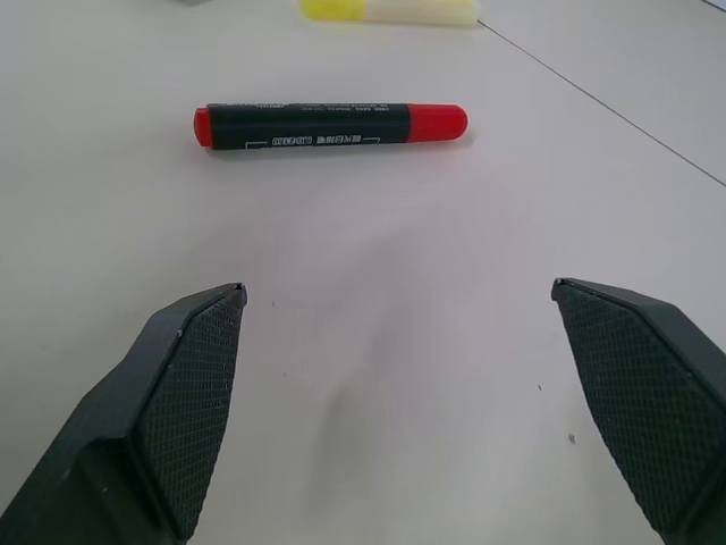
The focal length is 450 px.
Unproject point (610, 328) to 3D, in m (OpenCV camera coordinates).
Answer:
(0.046, 0.010, 0.080)

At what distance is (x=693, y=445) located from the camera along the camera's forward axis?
2.40 inches

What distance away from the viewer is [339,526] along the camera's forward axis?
11.9 cm

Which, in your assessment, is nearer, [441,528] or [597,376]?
[597,376]

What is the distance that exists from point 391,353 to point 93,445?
10.6 centimetres

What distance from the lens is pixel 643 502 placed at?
0.071 metres

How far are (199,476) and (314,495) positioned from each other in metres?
0.059

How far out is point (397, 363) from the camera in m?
0.150

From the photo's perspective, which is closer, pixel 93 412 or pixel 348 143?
pixel 93 412

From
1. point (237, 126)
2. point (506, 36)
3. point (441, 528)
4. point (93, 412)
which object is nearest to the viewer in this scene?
point (93, 412)

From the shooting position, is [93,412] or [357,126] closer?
[93,412]

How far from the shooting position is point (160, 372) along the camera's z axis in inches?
2.49

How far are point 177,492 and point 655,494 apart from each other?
7.2cm

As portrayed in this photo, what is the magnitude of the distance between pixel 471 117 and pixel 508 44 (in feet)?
0.346

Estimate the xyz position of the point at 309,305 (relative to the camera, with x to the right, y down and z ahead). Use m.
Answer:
(-0.017, 0.012, 0.154)

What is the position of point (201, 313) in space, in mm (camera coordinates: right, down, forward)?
(-27, 7, 77)

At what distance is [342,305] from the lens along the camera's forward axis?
0.157m

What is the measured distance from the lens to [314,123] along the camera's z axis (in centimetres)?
19.7

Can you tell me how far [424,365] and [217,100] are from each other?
0.157 m

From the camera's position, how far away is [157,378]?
6.2 centimetres

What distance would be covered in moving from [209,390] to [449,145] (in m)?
0.192

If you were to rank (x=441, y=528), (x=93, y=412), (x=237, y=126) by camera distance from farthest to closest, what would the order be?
(x=237, y=126) > (x=441, y=528) > (x=93, y=412)

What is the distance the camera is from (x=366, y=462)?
0.131 metres
